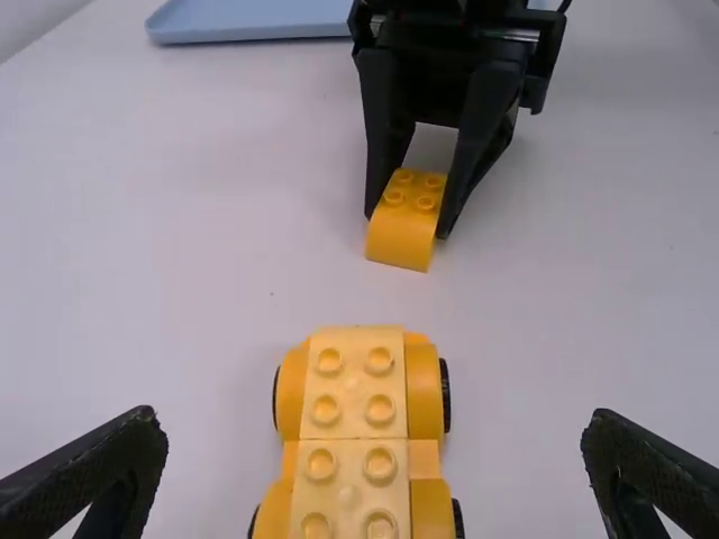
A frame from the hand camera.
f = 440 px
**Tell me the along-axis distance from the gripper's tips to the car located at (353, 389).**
3.7 centimetres.

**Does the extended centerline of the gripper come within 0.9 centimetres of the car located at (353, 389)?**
No.

